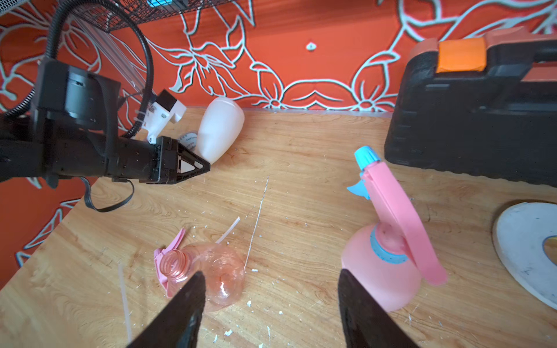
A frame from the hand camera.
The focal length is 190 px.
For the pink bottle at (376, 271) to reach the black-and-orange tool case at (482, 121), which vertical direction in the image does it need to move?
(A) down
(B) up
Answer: (B)
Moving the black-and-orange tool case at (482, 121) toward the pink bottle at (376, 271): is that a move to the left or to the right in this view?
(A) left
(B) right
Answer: (A)
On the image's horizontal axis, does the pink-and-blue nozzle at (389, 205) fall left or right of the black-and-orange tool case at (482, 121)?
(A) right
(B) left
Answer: (B)
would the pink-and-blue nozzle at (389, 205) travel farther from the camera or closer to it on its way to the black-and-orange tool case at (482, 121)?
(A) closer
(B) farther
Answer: (B)
